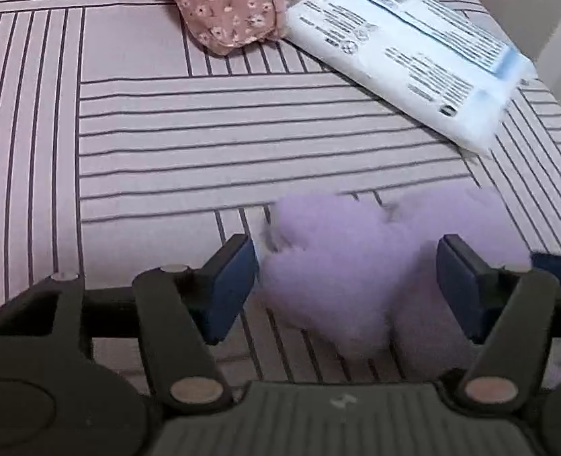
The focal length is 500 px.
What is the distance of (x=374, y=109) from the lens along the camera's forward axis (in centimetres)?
24.8

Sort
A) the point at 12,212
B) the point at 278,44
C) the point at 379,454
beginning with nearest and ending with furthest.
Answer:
the point at 379,454 → the point at 12,212 → the point at 278,44

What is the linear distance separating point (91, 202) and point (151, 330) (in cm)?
12.2

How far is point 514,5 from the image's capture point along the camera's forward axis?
0.73 metres

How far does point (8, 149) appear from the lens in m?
0.20

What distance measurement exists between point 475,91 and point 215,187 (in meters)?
0.14

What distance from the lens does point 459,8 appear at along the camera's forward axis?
31.8 centimetres

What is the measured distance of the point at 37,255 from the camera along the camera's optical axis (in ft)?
0.58

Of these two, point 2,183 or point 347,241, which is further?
point 2,183

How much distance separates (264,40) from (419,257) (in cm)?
16.0

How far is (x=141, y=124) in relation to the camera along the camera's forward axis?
21.6 cm

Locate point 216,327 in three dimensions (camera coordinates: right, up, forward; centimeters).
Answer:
(-1.5, -2.3, 11.2)

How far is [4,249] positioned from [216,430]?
154 mm

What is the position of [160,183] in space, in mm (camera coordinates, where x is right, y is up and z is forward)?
(-49, 17, 204)

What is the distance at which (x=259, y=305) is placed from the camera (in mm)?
186

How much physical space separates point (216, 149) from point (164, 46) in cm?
7.2

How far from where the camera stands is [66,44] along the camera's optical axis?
23.3cm

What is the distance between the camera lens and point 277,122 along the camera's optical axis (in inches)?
9.12

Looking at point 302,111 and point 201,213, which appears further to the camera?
point 302,111

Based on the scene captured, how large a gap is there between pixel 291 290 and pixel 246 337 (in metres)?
0.03

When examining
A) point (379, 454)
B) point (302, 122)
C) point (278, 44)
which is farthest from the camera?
point (278, 44)

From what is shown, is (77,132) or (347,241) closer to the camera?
(347,241)

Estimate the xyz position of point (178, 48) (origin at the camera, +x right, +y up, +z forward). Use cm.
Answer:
(-5.5, 9.1, 24.5)
